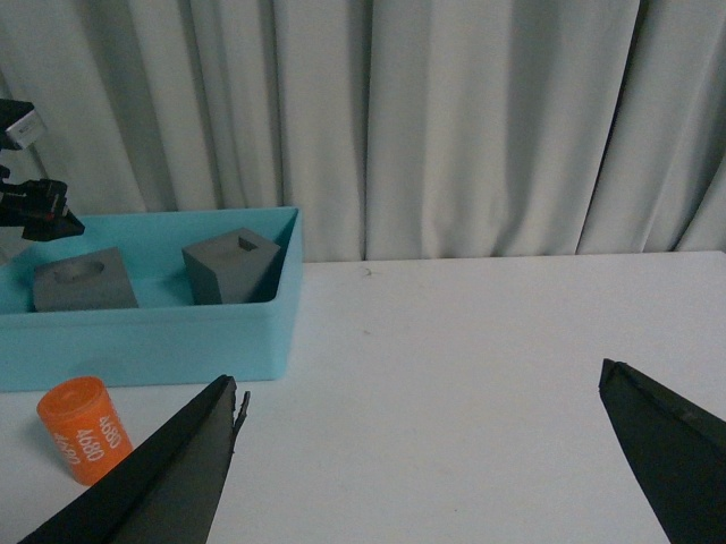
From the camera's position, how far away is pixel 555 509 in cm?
35.7

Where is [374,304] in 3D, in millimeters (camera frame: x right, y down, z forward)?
(15, 36, 618)

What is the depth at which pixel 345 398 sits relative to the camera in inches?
18.44

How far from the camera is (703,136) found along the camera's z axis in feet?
2.028

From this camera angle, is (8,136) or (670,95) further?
(670,95)

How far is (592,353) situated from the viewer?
1.719 feet

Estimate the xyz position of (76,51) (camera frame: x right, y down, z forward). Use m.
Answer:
(-0.344, -0.271, 0.536)

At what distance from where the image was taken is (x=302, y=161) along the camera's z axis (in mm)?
611

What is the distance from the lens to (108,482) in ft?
0.224

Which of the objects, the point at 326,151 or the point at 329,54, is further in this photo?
the point at 326,151

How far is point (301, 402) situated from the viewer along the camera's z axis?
464 millimetres

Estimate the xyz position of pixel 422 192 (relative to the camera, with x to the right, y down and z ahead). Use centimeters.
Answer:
(8.3, -12.1, 64.1)

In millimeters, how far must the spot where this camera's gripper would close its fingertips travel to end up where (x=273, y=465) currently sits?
342

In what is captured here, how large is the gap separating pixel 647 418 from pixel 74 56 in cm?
67.3

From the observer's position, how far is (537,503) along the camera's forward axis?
14.22 inches

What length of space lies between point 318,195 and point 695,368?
1.675 ft

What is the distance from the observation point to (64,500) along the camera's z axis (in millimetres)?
369

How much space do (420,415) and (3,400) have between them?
1.422ft

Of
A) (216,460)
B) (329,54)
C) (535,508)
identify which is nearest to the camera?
(216,460)

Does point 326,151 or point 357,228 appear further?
point 357,228

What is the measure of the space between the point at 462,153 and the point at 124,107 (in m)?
0.457

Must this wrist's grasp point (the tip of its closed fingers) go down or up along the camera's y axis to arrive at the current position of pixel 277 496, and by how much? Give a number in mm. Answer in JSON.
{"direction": "down", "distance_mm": 159}

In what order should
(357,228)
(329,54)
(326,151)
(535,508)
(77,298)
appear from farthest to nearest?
(357,228) → (326,151) → (329,54) → (77,298) → (535,508)

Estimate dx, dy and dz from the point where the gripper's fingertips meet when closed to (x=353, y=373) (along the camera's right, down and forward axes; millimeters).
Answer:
(-19, 84, 401)

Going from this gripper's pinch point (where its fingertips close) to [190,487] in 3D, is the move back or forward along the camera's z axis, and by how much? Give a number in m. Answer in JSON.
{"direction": "back", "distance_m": 0.022}

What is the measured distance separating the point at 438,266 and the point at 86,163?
1.719 ft
